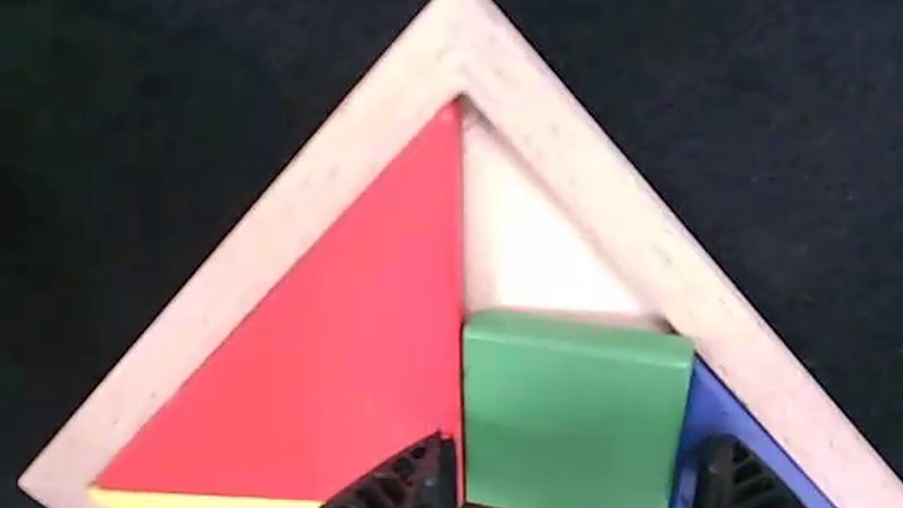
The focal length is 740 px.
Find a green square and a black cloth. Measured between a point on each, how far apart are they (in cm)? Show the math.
Green square: pixel (575, 405), depth ≈ 12.4 cm
Black cloth: pixel (840, 128), depth ≈ 11.1 cm
Gap in the image plane ≈ 5.7 cm
Depth gap = 12.4 - 11.1 = 1.3 cm
Straight-line distance = √(gap in the image plane² + depth gap²) = √(5.7² + 1.3²) = 5.8 cm
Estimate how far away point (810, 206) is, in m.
0.117
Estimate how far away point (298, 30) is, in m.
0.108
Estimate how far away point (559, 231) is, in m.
0.119
